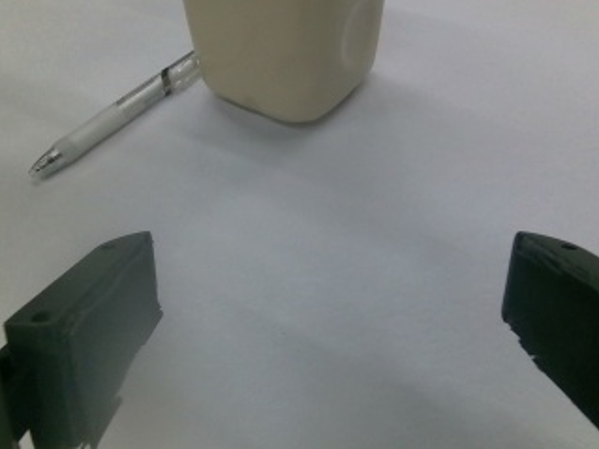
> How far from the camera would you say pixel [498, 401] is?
12.8 centimeters
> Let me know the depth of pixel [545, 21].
28.3 centimeters
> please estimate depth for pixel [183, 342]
14.1 centimeters
